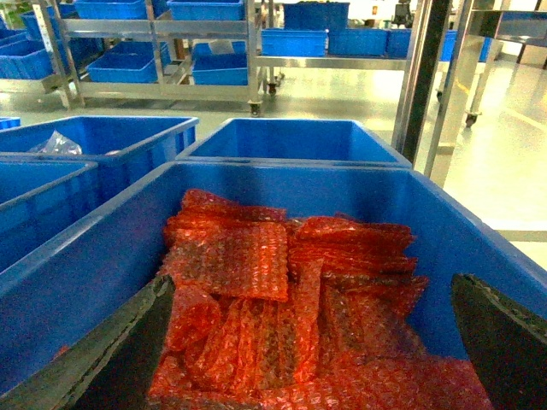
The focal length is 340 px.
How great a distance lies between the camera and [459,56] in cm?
64.3

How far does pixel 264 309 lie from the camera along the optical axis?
31.8 centimetres

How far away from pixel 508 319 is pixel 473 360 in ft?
0.060

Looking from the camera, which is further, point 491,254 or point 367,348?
point 367,348

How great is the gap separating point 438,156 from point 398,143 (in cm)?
8.9

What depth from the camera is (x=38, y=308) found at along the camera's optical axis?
223 mm

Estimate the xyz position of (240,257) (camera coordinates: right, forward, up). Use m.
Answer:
(-0.042, 0.374, -0.049)

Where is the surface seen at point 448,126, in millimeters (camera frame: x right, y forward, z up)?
(350, 709, 179)

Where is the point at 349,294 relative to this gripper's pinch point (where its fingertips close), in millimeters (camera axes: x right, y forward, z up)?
(68, 277, -67)

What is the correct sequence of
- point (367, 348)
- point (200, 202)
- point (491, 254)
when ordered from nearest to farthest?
point (491, 254) → point (367, 348) → point (200, 202)

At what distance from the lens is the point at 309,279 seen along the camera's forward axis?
1.122 feet

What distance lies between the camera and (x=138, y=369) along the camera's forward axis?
80mm

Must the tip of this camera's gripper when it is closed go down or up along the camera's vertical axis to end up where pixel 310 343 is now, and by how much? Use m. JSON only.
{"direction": "down", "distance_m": 0.079}

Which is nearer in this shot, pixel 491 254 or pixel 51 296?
pixel 51 296

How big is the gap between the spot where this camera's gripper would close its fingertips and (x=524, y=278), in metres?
0.201

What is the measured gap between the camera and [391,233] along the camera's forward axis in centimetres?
40.9

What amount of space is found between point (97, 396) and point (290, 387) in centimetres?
19.1

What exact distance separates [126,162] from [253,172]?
0.219 metres

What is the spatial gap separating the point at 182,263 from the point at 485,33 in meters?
0.654

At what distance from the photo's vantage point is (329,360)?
0.890ft

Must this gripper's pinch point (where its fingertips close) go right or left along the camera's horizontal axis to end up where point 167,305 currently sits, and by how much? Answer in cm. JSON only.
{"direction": "left", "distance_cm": 4.0}

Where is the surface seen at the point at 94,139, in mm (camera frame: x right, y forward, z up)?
(-516, 955, 205)

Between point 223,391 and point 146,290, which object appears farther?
point 223,391

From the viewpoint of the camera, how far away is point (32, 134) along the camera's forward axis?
0.775 meters

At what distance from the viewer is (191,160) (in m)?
0.501

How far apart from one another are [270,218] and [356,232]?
0.116 m

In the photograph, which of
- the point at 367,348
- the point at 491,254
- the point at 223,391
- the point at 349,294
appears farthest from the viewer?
the point at 349,294
